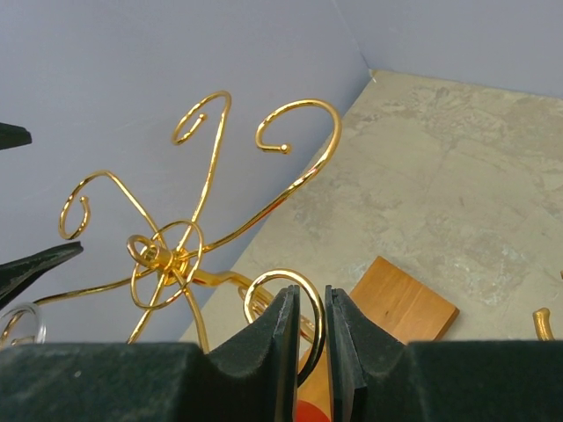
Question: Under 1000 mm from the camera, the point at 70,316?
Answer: Yes

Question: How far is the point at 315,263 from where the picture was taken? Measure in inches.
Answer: 21.9

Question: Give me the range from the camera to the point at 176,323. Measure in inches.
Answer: 25.5

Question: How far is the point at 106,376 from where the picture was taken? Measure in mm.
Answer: 33

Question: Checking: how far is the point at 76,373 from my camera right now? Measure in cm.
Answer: 3.4

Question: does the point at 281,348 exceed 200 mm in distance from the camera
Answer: No

